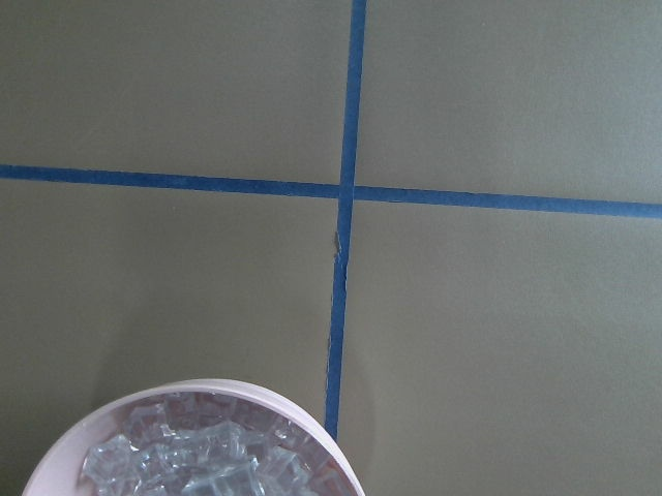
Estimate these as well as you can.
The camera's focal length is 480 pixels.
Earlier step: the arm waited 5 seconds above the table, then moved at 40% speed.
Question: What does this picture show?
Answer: A round, pale pink container filled with clear, ice-like pieces sits on a grey-brown surface crossed by blue lines.

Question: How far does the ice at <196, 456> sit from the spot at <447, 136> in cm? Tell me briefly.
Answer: Approximately 27.4 centimetres.

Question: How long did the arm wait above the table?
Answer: The arm waited 5 seconds above the table.

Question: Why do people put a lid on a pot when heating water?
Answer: A lid keeps the heat in, so the water boils sooner.

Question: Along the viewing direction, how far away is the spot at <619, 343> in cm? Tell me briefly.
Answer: About 35.0 centimetres.

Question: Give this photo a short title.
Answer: Pink container on tiled surface

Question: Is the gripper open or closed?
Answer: No gripper can be seen in the photo, so it isn't possible to tell.

